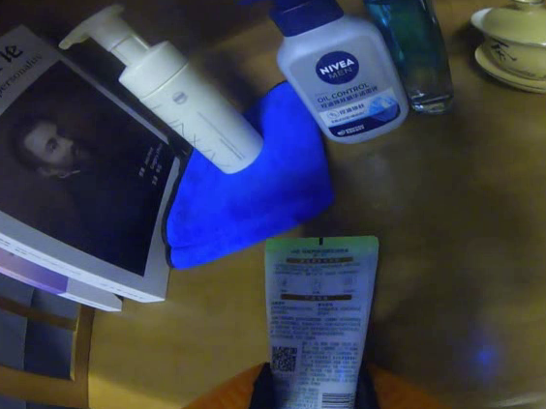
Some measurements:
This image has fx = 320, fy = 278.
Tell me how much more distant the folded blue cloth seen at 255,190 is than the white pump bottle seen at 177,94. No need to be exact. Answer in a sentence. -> The depth gap between the white pump bottle seen at 177,94 and the farther folded blue cloth seen at 255,190 is 30mm.
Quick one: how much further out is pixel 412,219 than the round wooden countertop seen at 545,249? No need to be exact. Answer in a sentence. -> From the camera, pixel 412,219 is more distant than the round wooden countertop seen at 545,249 by 52mm.
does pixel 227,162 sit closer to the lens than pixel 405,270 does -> No.
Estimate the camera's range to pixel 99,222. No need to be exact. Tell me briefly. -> The camera is separated from pixel 99,222 by 207mm.
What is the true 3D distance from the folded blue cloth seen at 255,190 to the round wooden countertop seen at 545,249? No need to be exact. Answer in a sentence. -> In the real scene, the folded blue cloth seen at 255,190 and the round wooden countertop seen at 545,249 are separated by 185mm, point to point.
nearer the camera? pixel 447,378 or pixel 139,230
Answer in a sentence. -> Between pixel 447,378 and pixel 139,230, the one closer to the camera is pixel 447,378.
